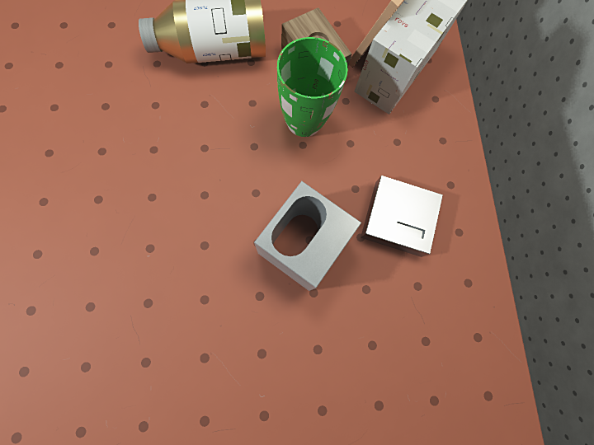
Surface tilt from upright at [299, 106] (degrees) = 2 deg
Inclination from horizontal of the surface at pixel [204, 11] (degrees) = 9 deg
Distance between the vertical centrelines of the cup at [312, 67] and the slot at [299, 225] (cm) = 12.7 centimeters
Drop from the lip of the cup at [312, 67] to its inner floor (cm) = 8.1 centimeters
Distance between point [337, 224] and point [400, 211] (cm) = 8.1 centimeters
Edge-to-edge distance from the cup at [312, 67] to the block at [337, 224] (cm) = 6.1 centimeters
